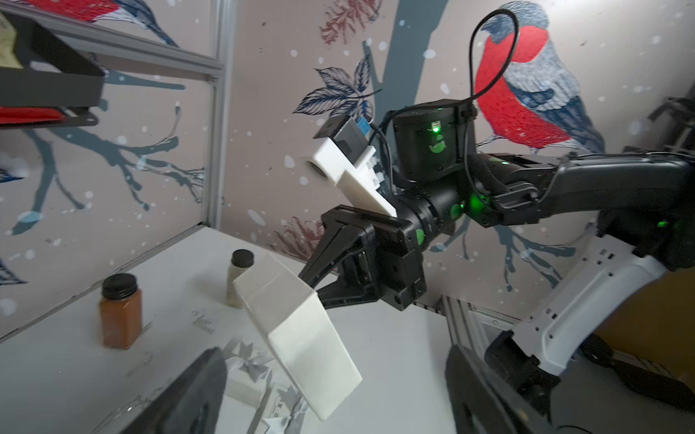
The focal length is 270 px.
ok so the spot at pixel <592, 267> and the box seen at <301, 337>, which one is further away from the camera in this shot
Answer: That's the spot at pixel <592, 267>.
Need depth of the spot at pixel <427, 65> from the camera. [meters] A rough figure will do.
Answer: It's 0.60 m away.
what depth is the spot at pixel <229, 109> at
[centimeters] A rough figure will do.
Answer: I'd estimate 72 cm.
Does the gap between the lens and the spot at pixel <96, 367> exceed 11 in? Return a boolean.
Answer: True
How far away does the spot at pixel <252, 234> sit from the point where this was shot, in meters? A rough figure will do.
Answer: Approximately 0.84 m.
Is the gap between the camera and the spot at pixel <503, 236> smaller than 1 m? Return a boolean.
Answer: True
